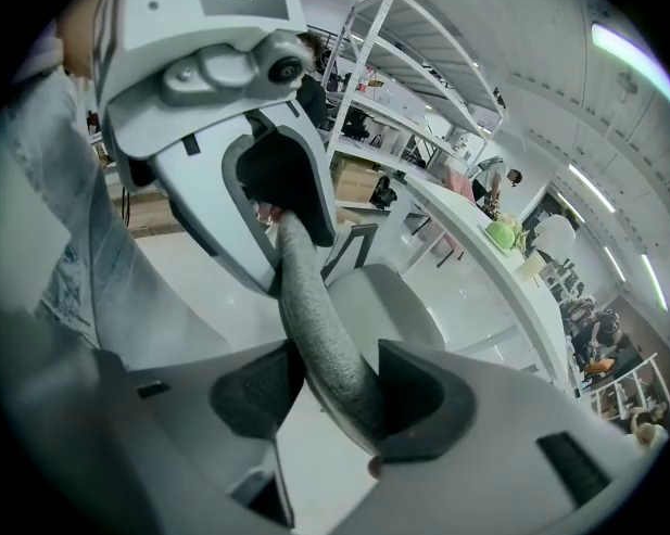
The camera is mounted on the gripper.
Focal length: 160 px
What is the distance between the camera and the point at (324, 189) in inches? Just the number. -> 5.0
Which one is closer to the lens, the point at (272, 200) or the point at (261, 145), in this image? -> point at (261, 145)
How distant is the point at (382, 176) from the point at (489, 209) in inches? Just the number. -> 148.7
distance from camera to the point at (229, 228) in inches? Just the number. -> 3.3
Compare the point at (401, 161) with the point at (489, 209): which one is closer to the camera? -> point at (401, 161)
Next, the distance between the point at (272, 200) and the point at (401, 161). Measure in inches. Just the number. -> 75.8
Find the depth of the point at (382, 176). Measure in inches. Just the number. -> 57.6
